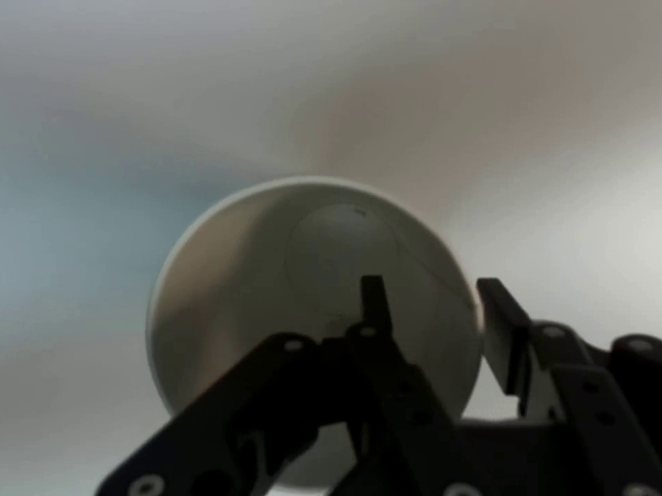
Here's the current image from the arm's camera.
Prompt: is the cup at 339,251 closer than 400mm to the camera
Response: yep

Prompt: Depth reading at point 280,147?
Response: Point 280,147 sits about 259mm away.

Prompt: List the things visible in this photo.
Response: A pale, empty-looking cup, black gripper fingers and a light-coloured surface are visible.

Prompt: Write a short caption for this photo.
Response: A black robotic gripper reaches for the rim of a pale cup seen from above.

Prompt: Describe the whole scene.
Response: A pale, round cup is seen from above, with its open top facing the camera and nothing obvious inside. Black gripper fingers with visible screws reach in from the bottom of the view, with one finger over the cup's opening and another by its right rim. The plain, light surface behind is blurry, with soft bluish and brownish shading.

